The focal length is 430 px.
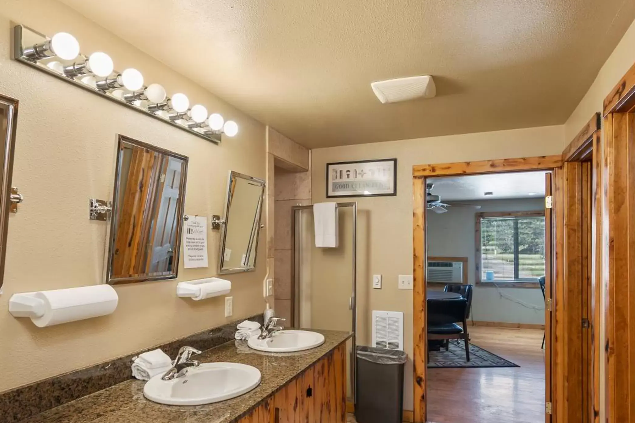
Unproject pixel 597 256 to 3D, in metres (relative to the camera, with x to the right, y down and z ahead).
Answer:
(1.31, 0.22, 2.09)

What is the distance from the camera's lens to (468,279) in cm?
751

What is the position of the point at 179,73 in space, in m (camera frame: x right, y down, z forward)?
(-0.69, -0.68, 2.17)

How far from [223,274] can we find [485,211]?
6123 mm

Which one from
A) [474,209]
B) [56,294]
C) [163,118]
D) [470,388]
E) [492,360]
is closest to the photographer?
[56,294]

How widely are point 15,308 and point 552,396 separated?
3.32 metres

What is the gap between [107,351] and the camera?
166cm

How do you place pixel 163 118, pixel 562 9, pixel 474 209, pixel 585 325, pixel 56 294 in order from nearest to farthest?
pixel 56 294
pixel 562 9
pixel 163 118
pixel 585 325
pixel 474 209

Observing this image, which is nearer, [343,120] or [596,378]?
[596,378]

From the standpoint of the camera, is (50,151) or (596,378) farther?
(596,378)

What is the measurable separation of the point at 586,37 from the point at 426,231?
1.72 meters

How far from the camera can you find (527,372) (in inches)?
185

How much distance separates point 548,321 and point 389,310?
3.66ft

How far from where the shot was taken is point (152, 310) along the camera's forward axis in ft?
6.30

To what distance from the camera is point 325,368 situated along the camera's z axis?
92.9 inches

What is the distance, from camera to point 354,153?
3.69 metres

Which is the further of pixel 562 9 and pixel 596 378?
pixel 596 378

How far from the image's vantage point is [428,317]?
16.7 ft

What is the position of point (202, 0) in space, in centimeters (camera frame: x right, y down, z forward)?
(-41, -74, 157)

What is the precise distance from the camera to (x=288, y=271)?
3.76 m

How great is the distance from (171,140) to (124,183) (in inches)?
15.8

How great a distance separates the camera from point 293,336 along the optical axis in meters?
2.70

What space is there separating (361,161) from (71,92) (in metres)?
2.42
